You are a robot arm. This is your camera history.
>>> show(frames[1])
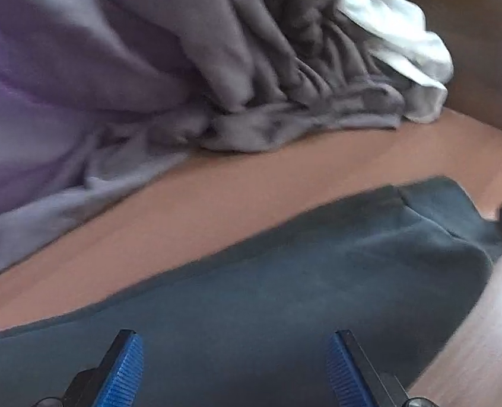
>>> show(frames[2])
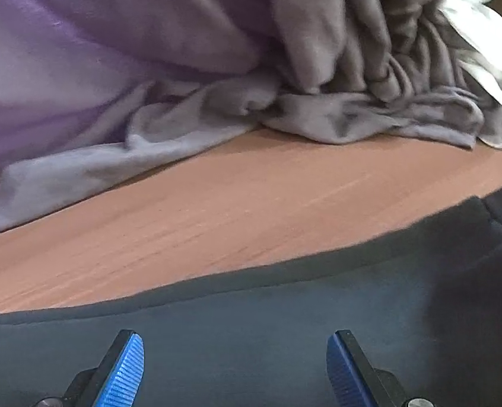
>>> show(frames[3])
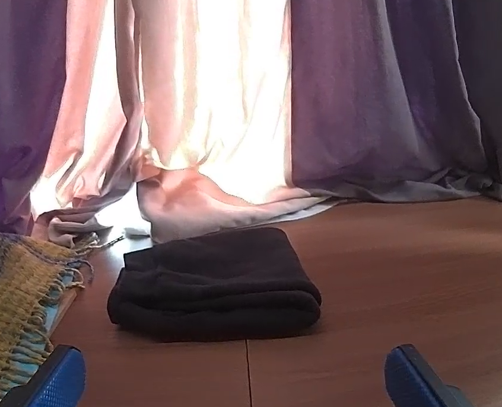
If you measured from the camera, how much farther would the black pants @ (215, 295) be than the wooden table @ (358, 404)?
10.6cm
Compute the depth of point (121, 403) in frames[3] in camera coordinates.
35.9cm
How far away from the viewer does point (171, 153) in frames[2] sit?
30.7cm
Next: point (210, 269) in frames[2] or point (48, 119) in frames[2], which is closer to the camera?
Point (210, 269) in frames[2]
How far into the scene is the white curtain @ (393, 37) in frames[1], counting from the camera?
36.4cm
